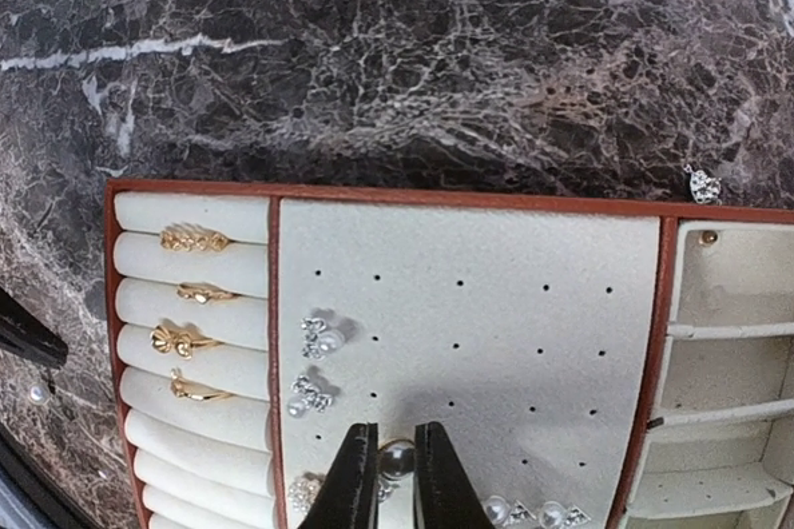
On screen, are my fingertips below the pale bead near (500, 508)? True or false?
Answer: False
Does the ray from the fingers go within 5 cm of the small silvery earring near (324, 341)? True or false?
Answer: True
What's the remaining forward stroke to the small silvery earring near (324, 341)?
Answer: 1.8 cm
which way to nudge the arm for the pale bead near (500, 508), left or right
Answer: Right
